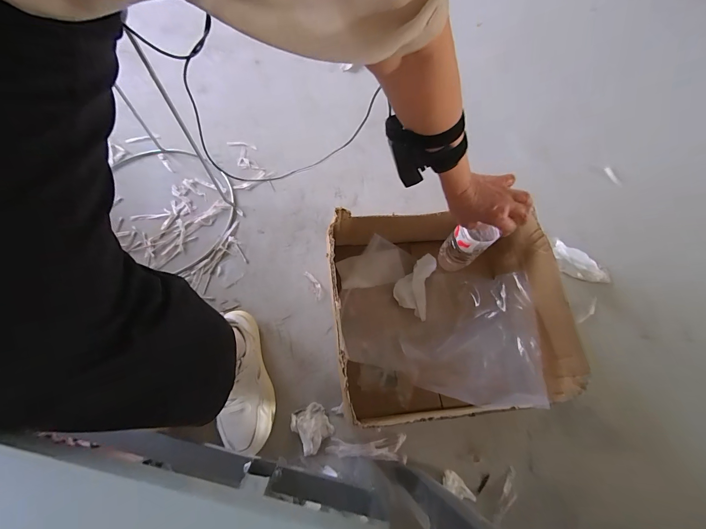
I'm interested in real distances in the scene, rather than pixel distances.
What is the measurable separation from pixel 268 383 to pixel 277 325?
0.115 meters

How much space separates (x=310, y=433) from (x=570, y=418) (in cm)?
51.1

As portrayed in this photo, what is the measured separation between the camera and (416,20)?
0.236 metres

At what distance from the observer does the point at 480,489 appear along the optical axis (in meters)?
0.552

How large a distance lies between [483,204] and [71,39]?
45.7cm

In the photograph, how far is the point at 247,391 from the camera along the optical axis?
1.729 feet

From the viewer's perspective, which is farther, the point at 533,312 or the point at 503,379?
the point at 533,312

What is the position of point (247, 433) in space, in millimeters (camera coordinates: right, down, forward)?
(-178, 285, 530)

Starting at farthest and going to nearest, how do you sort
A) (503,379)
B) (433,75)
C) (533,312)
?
1. (533,312)
2. (503,379)
3. (433,75)

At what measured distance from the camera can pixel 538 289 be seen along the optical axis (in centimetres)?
59.6

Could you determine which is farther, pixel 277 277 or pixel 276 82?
pixel 276 82

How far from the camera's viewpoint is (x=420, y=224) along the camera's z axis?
0.636 metres

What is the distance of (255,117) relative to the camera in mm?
878

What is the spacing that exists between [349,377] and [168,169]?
0.647 metres

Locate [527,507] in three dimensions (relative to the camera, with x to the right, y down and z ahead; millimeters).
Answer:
(300, 417, 540)

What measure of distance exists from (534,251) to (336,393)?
1.533 ft

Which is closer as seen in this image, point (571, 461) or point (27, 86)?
point (27, 86)

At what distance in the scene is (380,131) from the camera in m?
0.825

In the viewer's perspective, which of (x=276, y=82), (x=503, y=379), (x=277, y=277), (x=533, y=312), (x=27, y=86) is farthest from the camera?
(x=276, y=82)

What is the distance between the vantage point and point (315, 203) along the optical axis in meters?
0.770

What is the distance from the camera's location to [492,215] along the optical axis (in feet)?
1.533

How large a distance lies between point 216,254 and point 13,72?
519mm

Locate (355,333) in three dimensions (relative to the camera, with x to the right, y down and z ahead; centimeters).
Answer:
(0.5, 13.5, 61.1)
